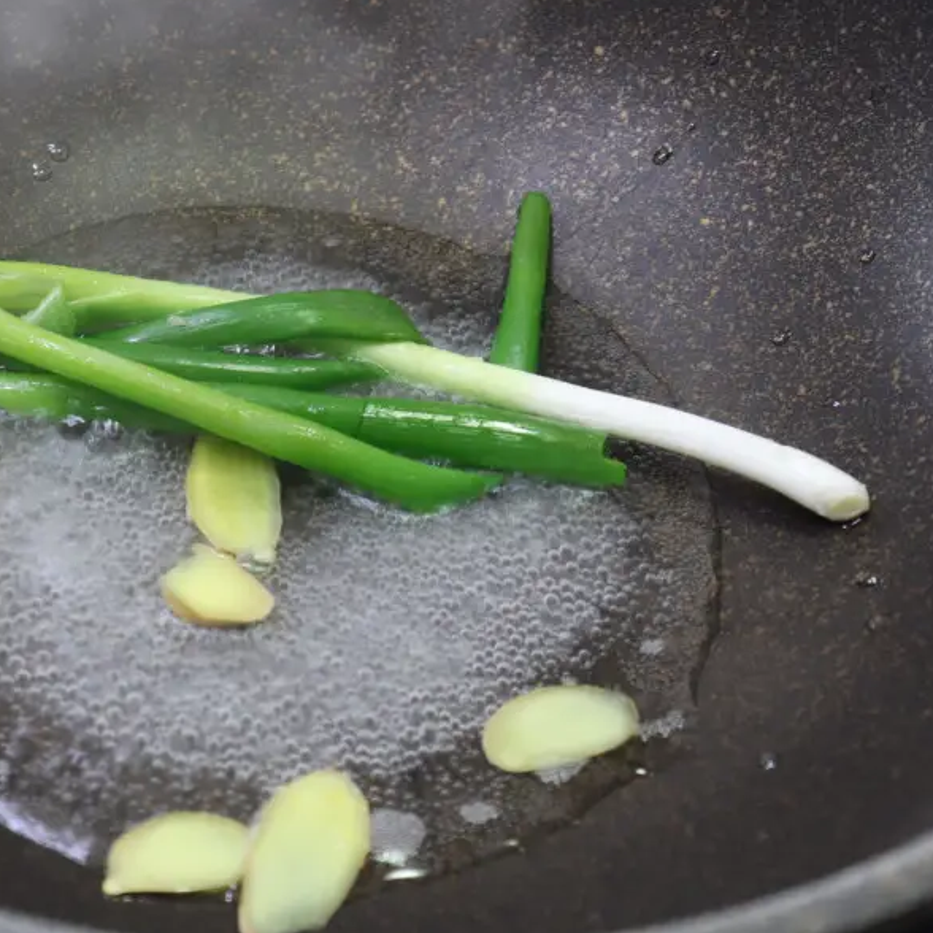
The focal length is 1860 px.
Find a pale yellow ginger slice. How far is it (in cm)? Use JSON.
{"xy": [557, 727], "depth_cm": 31.3}
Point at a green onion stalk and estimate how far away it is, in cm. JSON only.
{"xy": [505, 387], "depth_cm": 34.8}
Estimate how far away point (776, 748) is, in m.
0.306
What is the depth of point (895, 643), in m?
0.315
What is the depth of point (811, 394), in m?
0.361
